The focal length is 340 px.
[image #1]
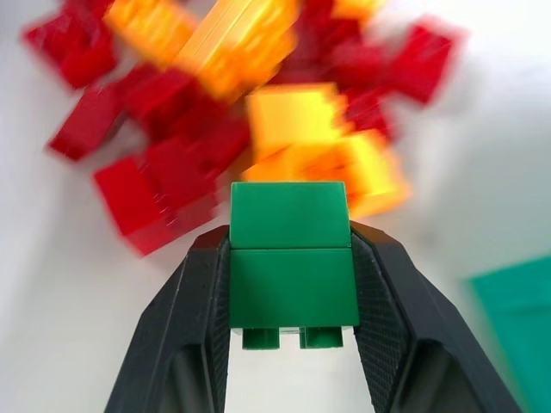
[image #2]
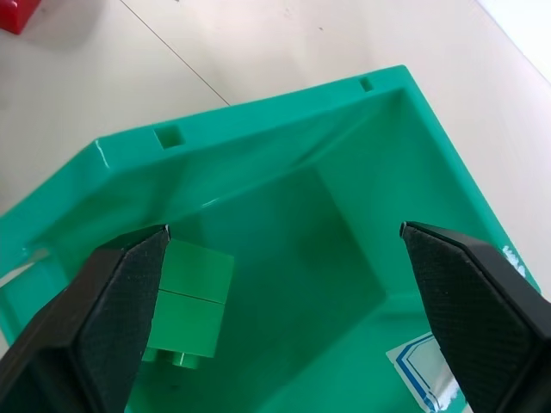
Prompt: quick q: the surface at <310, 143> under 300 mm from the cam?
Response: Yes

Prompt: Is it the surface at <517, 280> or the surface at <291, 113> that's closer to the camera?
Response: The surface at <517, 280> is nearer the lens.

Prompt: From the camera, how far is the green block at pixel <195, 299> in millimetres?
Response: I'd estimate 139 mm.

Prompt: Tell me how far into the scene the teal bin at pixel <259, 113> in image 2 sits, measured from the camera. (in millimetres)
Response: It's 114 mm away.

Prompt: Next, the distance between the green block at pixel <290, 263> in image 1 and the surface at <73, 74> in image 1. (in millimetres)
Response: Close to 162 mm.

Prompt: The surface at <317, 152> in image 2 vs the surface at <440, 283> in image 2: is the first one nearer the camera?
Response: No

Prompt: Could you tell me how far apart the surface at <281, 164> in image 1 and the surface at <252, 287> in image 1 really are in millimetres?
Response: That's roughly 79 mm.

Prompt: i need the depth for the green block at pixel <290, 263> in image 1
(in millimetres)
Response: Roughly 86 mm from the viewpoint.

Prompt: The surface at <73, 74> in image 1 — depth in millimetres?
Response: Roughly 175 mm.

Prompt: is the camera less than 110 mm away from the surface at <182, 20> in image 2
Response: No

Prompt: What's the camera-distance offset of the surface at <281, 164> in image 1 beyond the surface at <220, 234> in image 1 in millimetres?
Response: Depth difference is 64 mm.

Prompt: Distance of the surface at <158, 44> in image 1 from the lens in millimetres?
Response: About 183 mm from the camera.

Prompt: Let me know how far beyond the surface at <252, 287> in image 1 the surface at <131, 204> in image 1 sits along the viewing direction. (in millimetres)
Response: Something like 53 mm.

